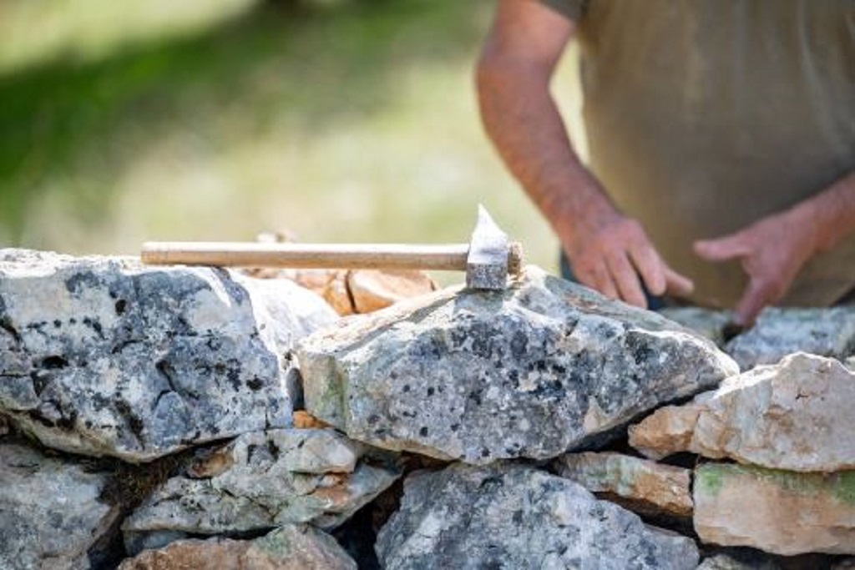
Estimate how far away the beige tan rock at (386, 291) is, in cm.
539.5
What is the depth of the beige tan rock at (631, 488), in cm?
447.3
